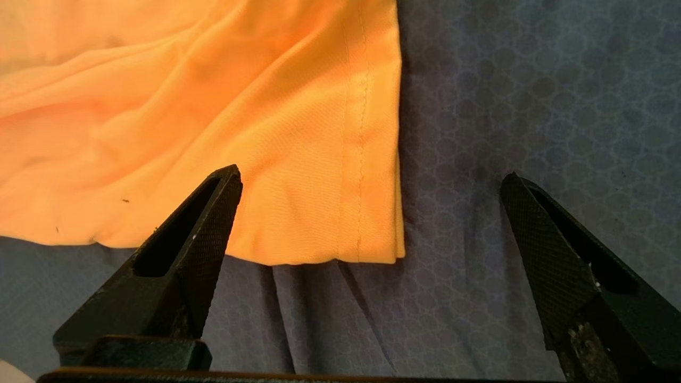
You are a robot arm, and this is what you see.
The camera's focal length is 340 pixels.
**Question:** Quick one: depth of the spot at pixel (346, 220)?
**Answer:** 13.8 centimetres

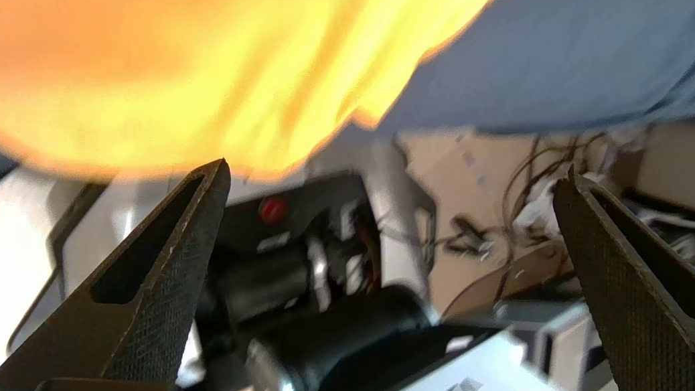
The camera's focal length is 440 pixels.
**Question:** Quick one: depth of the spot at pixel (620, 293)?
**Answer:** 9.4 centimetres

